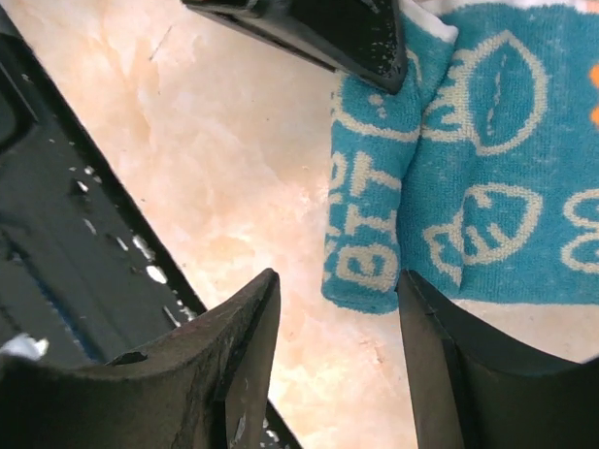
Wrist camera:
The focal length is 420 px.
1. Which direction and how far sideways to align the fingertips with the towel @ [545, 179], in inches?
right by 3.5 in
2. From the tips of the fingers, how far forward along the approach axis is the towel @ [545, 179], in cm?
5.0 cm
